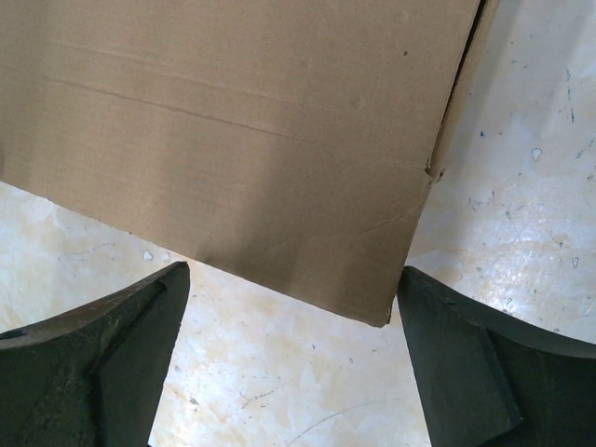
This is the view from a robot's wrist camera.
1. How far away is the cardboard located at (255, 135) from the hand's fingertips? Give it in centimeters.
Estimated at 5.8 centimetres.
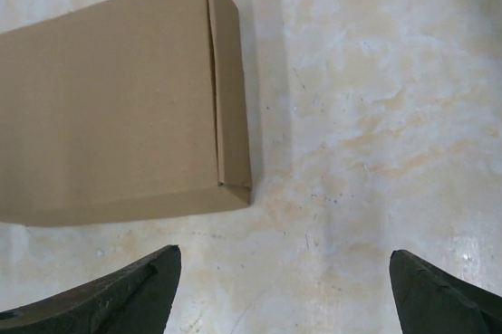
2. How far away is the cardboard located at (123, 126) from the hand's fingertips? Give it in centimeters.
Estimated at 22.0 centimetres.
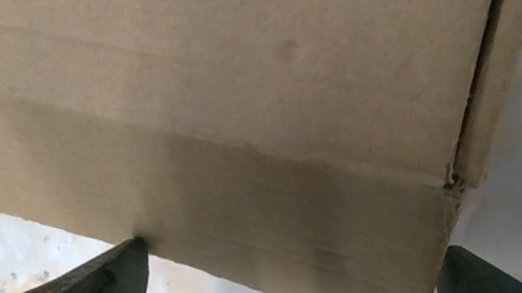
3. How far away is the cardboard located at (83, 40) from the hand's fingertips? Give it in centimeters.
Estimated at 7.6 centimetres.
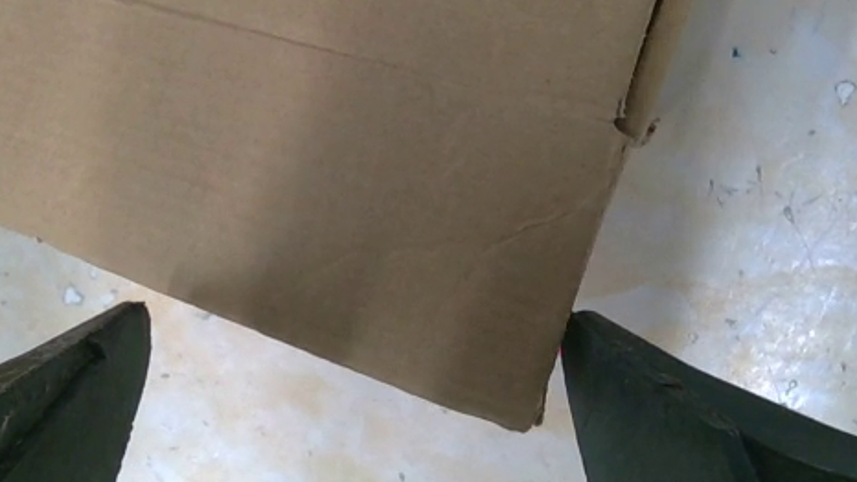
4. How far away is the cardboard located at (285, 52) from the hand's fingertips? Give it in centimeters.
Estimated at 5.8 centimetres.
